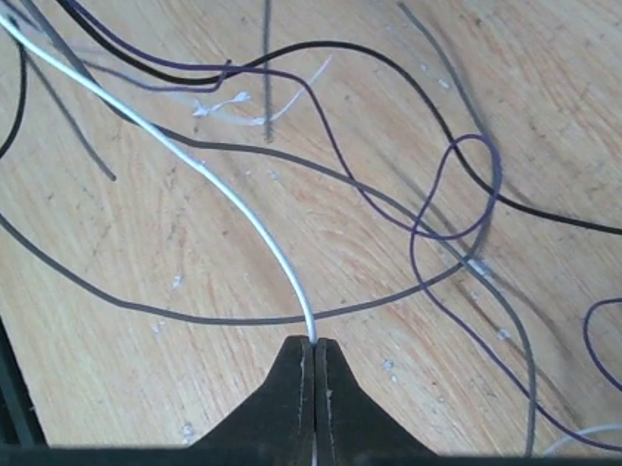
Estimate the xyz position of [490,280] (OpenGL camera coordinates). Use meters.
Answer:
(0.084, -0.023, -0.268)

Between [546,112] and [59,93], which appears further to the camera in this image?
[59,93]

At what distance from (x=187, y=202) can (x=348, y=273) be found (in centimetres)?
11.5

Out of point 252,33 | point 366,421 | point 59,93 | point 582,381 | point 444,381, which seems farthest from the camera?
point 59,93

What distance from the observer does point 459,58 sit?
0.321 m

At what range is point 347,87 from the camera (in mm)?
341

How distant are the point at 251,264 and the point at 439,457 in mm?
291

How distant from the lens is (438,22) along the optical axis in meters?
0.335

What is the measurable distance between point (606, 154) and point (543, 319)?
8.5cm

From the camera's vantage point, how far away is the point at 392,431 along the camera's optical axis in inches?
3.30

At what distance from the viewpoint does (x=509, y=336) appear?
0.837 feet

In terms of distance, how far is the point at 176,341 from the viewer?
1.048 ft

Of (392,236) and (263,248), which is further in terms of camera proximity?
(263,248)

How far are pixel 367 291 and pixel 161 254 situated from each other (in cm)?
13.1

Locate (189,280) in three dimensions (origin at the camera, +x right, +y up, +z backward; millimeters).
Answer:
(-69, -28, -331)

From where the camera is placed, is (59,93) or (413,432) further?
(59,93)

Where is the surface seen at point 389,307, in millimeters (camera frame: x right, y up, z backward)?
(39, -37, -281)

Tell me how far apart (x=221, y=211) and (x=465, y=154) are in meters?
0.140

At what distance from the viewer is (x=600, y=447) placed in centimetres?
22.5

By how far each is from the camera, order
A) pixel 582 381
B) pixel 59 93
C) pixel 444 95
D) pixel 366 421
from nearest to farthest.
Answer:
pixel 366 421, pixel 582 381, pixel 444 95, pixel 59 93

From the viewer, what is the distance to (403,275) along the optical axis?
28.5 cm

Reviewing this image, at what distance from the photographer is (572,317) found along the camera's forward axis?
0.248 meters

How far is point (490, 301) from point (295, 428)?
7.84 inches
